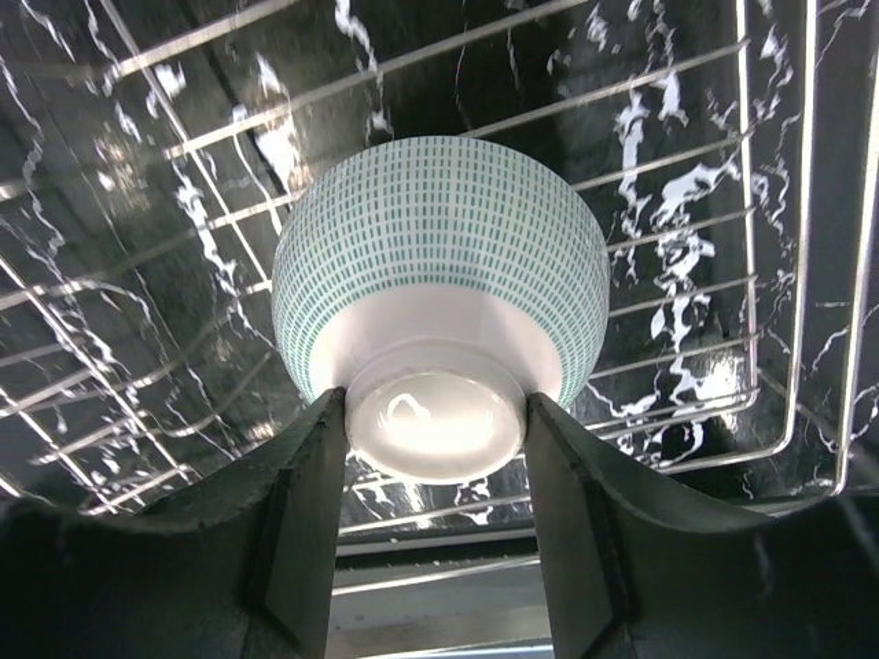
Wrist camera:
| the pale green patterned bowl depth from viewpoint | 13.2cm |
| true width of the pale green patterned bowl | 8.4cm |
